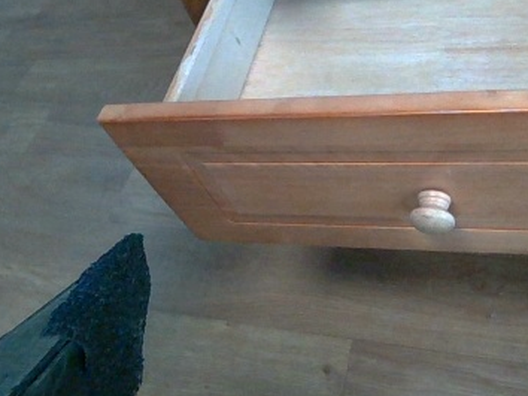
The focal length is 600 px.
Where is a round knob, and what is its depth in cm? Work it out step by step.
Location: (430, 218)
Endpoints: (432, 190), (432, 233)
Span in pixels = 233 - 190 = 43 px
Actual span ~ 2.3 cm
Distance = focal length * actual span / span in pixels = 600 * 2.3 / 43 = 32.1 cm
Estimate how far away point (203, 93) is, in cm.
41.0
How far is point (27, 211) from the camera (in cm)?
88.6
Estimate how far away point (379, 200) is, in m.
0.342
